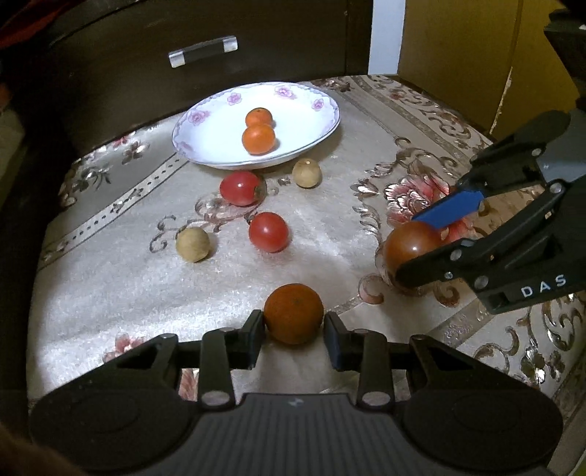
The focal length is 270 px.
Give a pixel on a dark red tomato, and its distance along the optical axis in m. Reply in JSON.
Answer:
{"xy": [410, 247], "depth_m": 0.157}

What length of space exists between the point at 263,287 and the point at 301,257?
0.036 metres

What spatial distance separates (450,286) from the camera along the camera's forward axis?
17.6cm

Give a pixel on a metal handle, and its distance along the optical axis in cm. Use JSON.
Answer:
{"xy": [203, 51], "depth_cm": 26.3}

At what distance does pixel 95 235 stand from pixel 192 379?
0.182 metres

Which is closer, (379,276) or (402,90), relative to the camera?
(379,276)

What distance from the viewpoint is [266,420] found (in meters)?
0.051

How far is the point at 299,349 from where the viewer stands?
6.27 inches

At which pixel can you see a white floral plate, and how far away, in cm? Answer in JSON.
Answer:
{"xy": [318, 121], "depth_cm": 28.0}

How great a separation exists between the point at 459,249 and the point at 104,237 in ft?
0.932

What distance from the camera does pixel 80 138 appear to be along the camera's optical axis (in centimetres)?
27.9

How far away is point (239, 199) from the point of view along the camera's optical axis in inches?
8.59

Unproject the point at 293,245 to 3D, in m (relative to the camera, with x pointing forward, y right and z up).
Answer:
(0.205, -0.001, 0.006)

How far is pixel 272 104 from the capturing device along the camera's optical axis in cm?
31.2

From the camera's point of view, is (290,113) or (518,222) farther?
(290,113)

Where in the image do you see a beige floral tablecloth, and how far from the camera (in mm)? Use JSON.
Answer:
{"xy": [109, 278], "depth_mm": 192}

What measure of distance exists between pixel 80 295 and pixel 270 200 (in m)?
0.193

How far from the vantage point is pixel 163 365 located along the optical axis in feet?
0.227

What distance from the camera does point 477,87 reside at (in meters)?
0.545

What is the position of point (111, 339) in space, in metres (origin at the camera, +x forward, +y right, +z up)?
(0.160, -0.135, -0.063)
